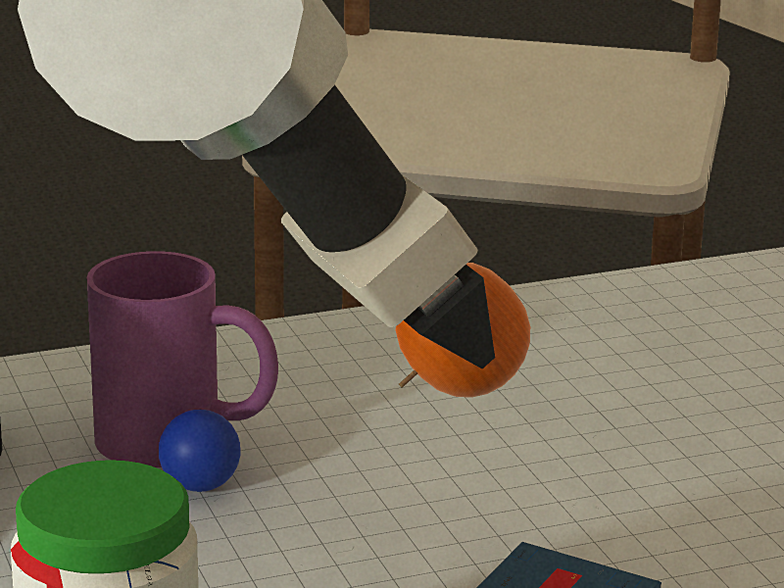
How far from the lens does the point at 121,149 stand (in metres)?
3.344

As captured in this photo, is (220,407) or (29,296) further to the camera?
(29,296)

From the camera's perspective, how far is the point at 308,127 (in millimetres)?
905

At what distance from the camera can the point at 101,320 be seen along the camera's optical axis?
1.126m

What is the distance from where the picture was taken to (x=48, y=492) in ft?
2.810

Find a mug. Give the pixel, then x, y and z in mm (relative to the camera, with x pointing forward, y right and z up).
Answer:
(161,350), at (1123, -121, -29)

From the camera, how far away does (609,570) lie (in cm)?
100.6

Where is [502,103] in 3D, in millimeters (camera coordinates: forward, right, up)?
(2154, 110, 191)

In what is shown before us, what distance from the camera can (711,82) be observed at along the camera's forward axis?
222.4 centimetres

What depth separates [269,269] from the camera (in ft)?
6.774

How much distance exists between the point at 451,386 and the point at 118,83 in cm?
24.0

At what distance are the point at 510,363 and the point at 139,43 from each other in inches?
10.03

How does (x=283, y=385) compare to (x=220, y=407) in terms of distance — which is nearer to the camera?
(x=220, y=407)

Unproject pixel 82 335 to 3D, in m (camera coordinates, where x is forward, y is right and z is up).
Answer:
(2.721, -0.391, -0.053)

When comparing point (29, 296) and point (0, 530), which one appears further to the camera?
point (29, 296)

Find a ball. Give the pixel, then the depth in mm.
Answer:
(199, 450), 1102 mm

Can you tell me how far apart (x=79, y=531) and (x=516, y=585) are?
24.6 cm

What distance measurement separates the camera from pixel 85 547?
82.2cm

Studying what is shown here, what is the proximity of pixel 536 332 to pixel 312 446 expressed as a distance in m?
0.201
